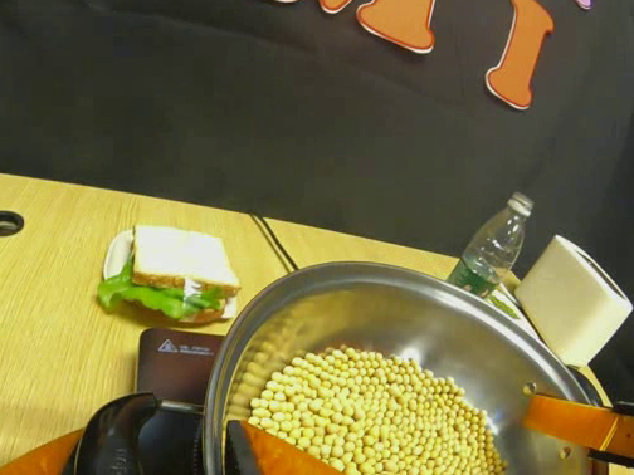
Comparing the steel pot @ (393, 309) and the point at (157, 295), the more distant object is the point at (157, 295).
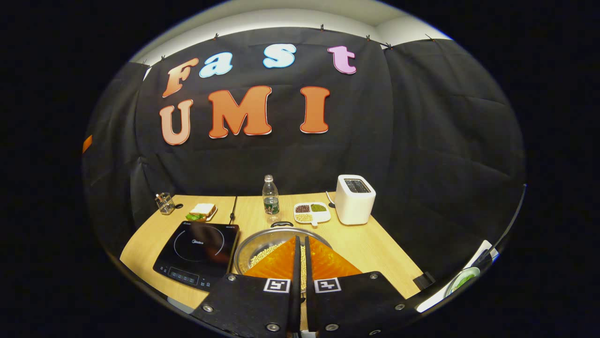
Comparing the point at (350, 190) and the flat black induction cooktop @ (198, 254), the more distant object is the point at (350, 190).
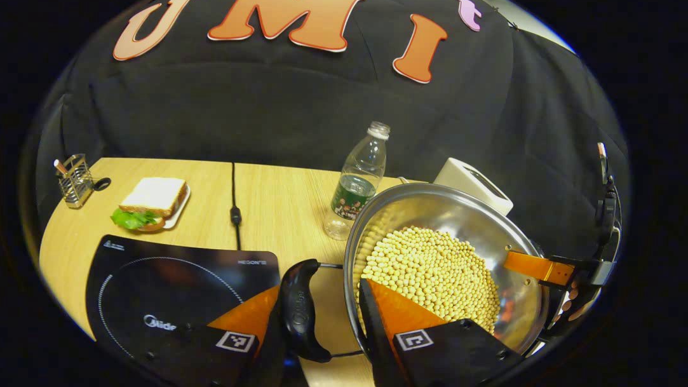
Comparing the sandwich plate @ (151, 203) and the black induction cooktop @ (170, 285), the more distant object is the sandwich plate.
